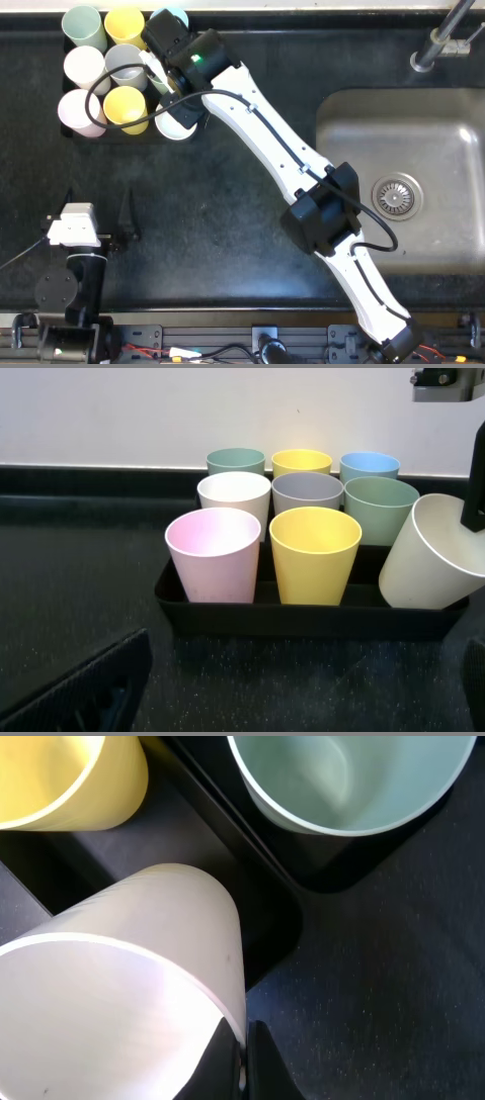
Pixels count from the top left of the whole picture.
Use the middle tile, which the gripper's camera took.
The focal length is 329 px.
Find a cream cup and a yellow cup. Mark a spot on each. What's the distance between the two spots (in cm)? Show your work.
Cream cup: at (442, 565), depth ≈ 22.5 cm
Yellow cup: at (314, 555), depth ≈ 23.8 cm
Difference across the image ≈ 8.8 cm
Depth difference = 23.8 − 22.5 = 1.3 cm
Distance = √(difference across the image² + depth difference²) = √(8.8² + 1.3²) = 8.9 cm
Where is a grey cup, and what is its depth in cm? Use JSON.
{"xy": [308, 492], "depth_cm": 38.0}
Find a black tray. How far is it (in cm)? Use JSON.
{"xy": [306, 619], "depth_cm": 26.6}
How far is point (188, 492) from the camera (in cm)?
48.3
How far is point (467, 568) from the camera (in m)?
0.258
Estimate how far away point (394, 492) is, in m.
0.370
